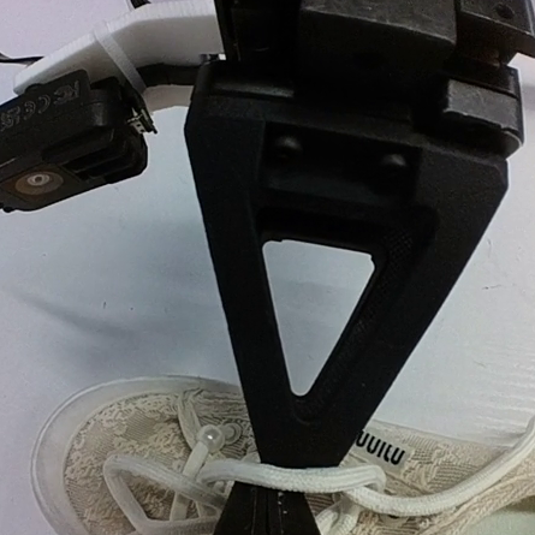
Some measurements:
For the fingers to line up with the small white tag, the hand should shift 0.029m right.
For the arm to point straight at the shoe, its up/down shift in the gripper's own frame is 0.045m down.
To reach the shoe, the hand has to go left.
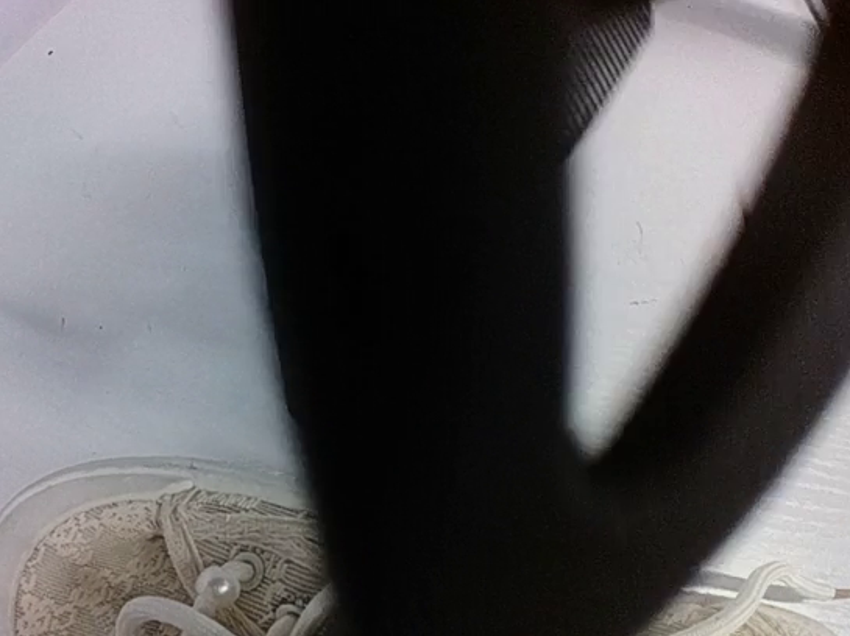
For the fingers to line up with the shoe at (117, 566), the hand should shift 0.067m left.
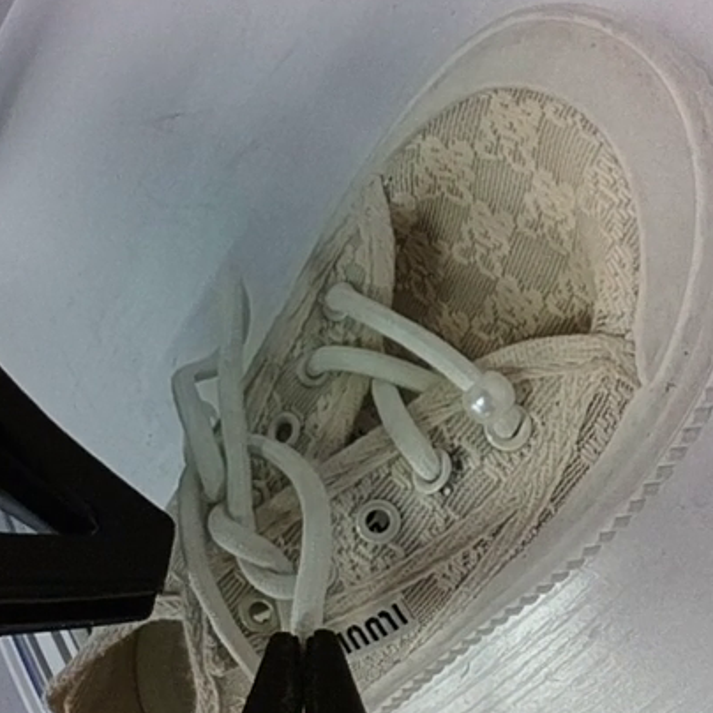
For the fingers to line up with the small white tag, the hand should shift 0.009m right.
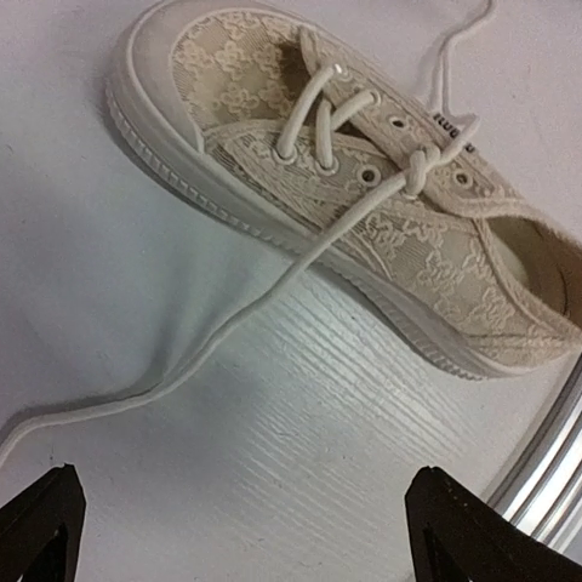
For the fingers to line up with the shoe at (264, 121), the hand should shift 0.005m right.
